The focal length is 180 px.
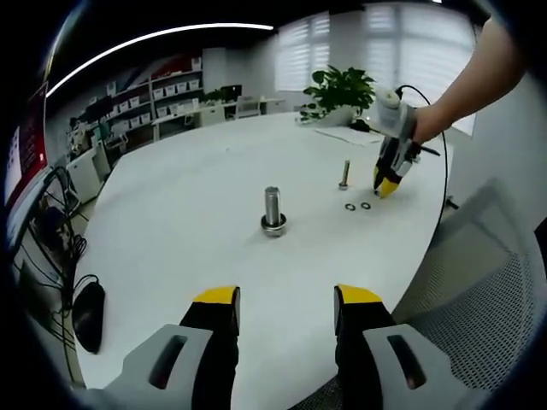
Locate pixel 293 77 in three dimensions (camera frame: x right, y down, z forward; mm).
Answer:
(188, -2723, 3060)

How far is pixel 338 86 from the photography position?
77.6 centimetres

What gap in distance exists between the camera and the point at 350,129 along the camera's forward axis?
0.835 m

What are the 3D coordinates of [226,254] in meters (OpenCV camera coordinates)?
(-0.076, 0.061, 0.226)

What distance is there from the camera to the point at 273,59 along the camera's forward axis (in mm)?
3271

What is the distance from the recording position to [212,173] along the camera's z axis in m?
0.416

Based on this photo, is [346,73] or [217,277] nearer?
[217,277]

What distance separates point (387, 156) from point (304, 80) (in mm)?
3528

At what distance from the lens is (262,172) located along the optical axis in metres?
0.413

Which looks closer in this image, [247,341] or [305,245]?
[247,341]

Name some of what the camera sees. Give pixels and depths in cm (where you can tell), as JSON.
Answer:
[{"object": "white table", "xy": [188, 214], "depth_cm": 28.9}, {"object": "large stud", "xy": [273, 210], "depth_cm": 23.3}, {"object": "outstretched forearm", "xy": [474, 73]}]

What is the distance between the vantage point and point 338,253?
8.93 inches

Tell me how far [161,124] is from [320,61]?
4.030 metres

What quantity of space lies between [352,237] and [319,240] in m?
0.051

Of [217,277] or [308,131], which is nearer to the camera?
[217,277]

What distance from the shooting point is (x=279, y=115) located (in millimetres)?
1136

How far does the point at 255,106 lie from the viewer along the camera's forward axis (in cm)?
277.1

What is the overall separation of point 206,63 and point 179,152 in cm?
521.3
